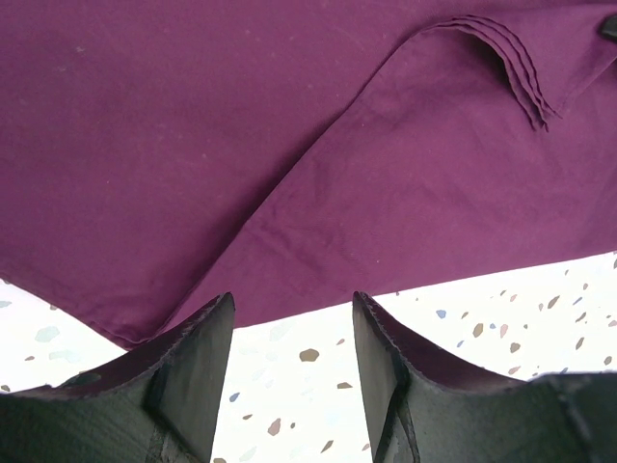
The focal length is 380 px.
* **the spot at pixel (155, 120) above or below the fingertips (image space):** above
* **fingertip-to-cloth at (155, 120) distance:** 5.5 inches
